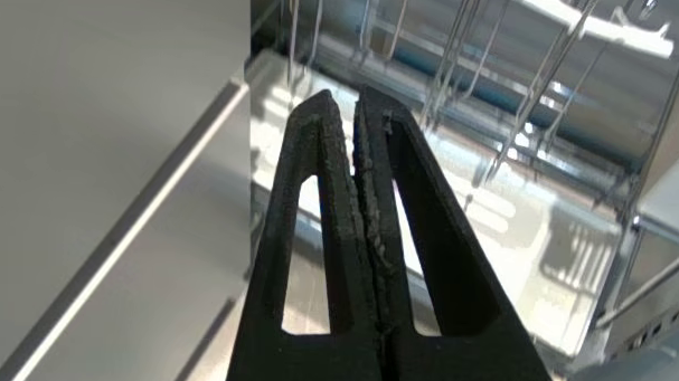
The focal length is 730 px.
### How far away does pixel column 10, row 55 sit from the point where this was shot?
A) 6.4 inches B) 3.9 inches C) 10.3 inches
C)

### Compute the depth of pixel column 56, row 139 in camera coordinates.
A) 2.9 inches B) 6.1 inches C) 1.4 inches D) 12.7 inches
D)

### is the camera less than 10 inches away from pixel column 207, row 26
A) Yes B) No
B)

### Depth reading at pixel column 64, row 104?
A) 7.9 inches B) 30.2 inches C) 12.4 inches D) 19.3 inches
C)

### What's the depth to pixel column 0, row 46?
A) 10.0 inches B) 36.8 inches C) 19.2 inches
A)

### Tell me the distance from the viewpoint to pixel column 15, row 156.
A) 11.8 inches B) 6.6 inches C) 21.0 inches D) 37.4 inches
A)

### distance camera pixel column 0, row 73
A) 18.0 inches B) 10.3 inches
B)

